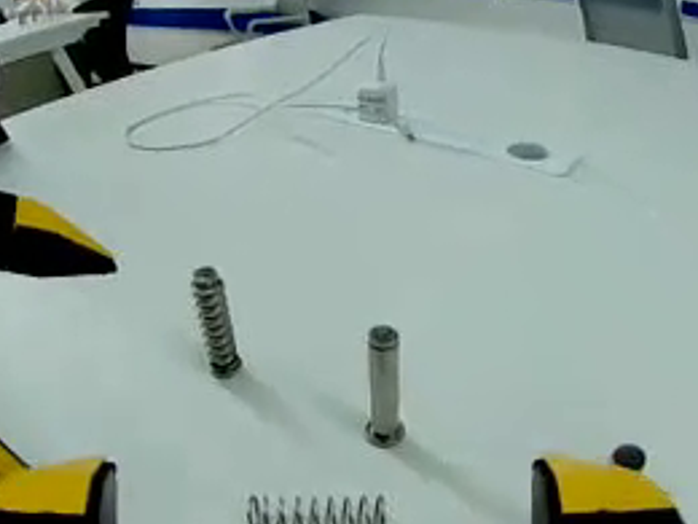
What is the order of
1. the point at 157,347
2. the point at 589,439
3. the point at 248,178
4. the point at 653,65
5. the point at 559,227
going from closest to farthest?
the point at 589,439 → the point at 157,347 → the point at 559,227 → the point at 248,178 → the point at 653,65

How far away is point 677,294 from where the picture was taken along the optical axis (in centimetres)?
30.3

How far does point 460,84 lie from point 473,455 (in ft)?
1.86

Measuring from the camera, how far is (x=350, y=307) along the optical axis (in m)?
0.32

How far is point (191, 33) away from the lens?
142.78 inches

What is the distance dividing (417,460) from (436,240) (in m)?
0.18

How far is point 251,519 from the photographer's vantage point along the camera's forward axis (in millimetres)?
196

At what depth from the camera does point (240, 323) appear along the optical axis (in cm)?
30.9

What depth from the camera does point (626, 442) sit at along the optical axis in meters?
0.22

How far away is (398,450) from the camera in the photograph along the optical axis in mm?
232

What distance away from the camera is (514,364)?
271 millimetres

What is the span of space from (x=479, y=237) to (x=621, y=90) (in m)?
0.45

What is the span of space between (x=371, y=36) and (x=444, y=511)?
96.6cm

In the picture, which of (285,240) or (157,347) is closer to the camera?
(157,347)

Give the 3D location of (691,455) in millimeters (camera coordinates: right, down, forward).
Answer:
(151, 89, 207)

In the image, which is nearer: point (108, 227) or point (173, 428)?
point (173, 428)

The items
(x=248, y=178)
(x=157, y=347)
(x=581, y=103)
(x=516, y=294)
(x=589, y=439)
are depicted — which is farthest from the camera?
(x=581, y=103)

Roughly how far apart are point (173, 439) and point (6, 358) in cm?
12.7

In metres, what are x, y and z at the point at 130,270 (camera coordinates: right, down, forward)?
(-0.146, 0.008, 0.360)

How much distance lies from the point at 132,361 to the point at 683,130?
58.3 centimetres

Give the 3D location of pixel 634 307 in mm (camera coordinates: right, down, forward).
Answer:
(165, 30, 297)

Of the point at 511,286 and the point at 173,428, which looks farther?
the point at 511,286

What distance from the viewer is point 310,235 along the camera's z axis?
0.39m
